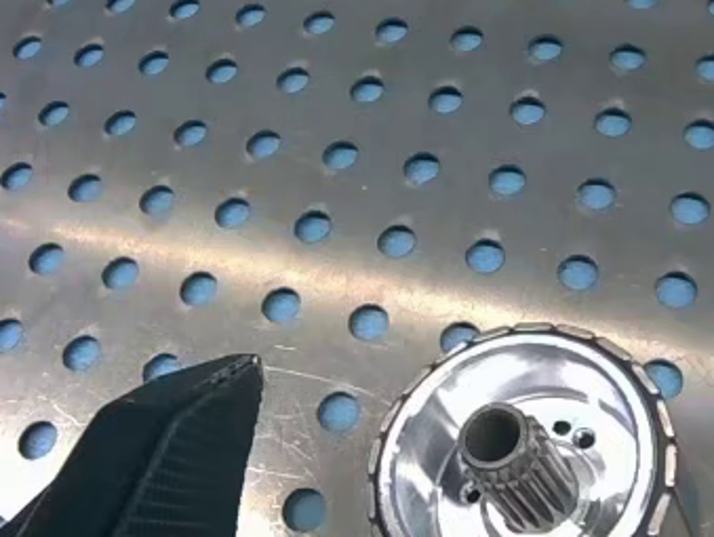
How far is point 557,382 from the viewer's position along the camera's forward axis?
0.364ft

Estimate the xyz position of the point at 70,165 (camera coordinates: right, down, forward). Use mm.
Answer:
(-61, -22, 185)

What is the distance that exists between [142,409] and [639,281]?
0.312 feet

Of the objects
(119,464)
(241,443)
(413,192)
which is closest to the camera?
(119,464)

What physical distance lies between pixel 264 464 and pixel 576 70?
10.0 cm

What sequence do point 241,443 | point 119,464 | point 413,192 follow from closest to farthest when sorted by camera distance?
point 119,464, point 241,443, point 413,192

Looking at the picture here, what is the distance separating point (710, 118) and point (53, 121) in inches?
5.61

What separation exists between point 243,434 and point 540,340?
42 mm

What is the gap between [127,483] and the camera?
7.0cm

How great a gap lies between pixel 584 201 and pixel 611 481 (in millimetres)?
68

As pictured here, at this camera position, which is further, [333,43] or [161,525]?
[333,43]

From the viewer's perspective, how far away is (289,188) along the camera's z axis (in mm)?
170

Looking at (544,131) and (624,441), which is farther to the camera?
(544,131)

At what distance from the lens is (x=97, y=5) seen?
0.210 m

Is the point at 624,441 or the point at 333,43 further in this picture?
the point at 333,43

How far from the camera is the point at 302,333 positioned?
0.503 ft

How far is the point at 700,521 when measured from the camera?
121mm

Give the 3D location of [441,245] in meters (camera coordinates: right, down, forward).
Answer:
(0.016, -0.004, 0.156)

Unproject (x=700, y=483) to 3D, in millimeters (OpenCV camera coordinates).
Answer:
(53, 34, 124)

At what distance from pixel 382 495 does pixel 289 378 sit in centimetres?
4.5

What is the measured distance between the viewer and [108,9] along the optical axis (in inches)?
8.23

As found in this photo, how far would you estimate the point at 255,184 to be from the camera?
172 mm

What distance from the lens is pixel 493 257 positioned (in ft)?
0.502
